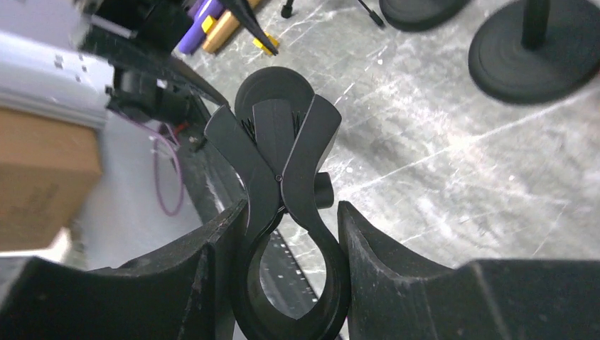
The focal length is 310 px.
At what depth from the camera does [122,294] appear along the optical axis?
0.159ft

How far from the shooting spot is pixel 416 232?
1.082ft

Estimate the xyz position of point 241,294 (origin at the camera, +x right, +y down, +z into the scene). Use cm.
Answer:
(-2.1, 4.5, 11.3)

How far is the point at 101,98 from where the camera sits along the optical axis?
1.567 ft

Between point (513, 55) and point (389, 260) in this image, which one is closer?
point (389, 260)

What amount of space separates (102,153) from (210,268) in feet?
2.857

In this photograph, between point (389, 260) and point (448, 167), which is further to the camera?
point (448, 167)

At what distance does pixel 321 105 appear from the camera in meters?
0.132

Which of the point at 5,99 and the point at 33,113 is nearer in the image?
the point at 5,99

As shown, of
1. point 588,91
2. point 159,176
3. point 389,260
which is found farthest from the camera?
point 159,176

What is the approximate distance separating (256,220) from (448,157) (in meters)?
0.268

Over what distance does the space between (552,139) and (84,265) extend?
93.5 cm

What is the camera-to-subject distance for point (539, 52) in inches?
10.90

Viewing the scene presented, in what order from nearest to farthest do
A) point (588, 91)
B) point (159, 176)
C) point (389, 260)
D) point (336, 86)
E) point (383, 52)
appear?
point (389, 260) → point (588, 91) → point (383, 52) → point (336, 86) → point (159, 176)

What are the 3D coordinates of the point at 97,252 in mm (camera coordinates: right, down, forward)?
(-480, 196, 733)

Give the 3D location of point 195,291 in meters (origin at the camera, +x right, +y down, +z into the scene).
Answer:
(-0.026, 0.030, 0.076)

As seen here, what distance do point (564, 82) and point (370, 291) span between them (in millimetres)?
312

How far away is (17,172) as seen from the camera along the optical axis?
2.145ft

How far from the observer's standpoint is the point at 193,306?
0.075 metres

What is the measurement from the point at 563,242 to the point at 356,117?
0.800 ft

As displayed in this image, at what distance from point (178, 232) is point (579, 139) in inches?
22.44

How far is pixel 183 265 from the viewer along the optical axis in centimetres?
7.1

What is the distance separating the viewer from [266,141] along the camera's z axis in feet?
0.425
